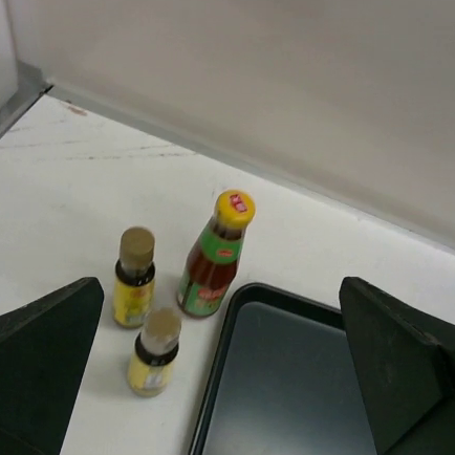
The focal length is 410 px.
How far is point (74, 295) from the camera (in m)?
0.128
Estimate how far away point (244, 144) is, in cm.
63.2
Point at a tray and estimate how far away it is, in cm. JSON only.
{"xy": [283, 421], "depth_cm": 43.7}
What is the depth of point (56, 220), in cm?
50.0
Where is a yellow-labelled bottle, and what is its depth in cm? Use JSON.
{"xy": [157, 343], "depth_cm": 30.4}
